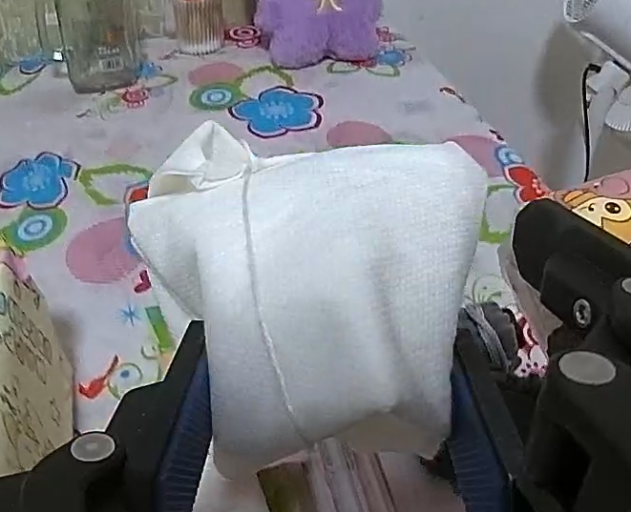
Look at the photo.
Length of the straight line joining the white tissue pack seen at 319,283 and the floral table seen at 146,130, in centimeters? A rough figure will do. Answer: Close to 44 cm.
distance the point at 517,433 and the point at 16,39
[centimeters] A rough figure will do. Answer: Around 74 cm.
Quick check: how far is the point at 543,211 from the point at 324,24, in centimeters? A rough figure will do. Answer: About 50 cm, straight-line.
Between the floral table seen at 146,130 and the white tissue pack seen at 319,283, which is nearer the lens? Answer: The white tissue pack, by the look of it.
